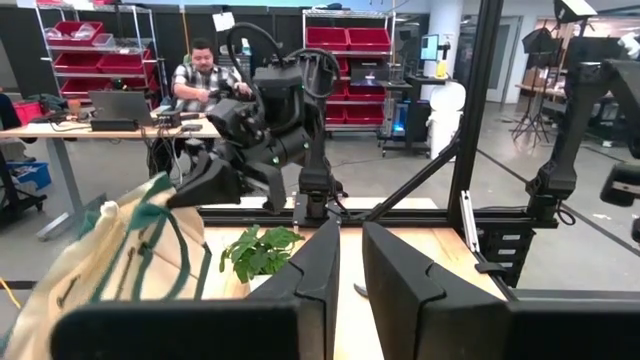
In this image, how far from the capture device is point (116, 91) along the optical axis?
2064mm

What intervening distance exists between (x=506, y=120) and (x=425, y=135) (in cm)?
201.8

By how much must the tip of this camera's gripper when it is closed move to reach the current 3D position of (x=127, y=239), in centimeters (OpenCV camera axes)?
(-19.2, 3.3, 19.0)

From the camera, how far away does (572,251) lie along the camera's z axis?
2251mm

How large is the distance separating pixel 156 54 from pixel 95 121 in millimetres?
2752

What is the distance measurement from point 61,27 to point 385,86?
12.363ft

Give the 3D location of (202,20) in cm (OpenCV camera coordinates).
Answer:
(-164.5, -222.9, 440.0)

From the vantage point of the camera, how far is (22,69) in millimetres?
3742

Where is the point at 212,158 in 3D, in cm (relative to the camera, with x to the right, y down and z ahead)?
(-13.8, -3.1, 40.7)

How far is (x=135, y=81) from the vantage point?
12.915ft

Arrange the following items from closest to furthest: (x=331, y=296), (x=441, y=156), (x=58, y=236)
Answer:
1. (x=331, y=296)
2. (x=441, y=156)
3. (x=58, y=236)

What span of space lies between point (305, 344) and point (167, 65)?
5155 millimetres

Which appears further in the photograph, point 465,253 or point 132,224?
point 465,253

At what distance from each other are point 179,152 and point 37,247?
1146mm

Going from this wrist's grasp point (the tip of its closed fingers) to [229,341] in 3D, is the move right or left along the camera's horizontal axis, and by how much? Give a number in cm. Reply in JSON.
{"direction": "left", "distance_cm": 2.1}

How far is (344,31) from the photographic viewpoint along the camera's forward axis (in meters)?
4.048

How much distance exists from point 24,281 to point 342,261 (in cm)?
218.8

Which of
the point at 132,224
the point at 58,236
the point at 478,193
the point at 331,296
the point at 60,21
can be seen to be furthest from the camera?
the point at 60,21

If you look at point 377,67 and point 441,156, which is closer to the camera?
point 441,156

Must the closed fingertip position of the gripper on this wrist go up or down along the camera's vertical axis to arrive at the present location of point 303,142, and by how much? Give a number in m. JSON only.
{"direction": "up", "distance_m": 0.077}

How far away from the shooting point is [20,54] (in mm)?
3695

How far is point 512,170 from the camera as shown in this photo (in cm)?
360.7

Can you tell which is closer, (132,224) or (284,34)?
(132,224)

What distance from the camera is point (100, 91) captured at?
206.8 centimetres

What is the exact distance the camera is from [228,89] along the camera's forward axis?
2.743m

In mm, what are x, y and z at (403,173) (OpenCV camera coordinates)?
(875, -106, 3507)

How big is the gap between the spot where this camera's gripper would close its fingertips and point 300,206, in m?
0.759
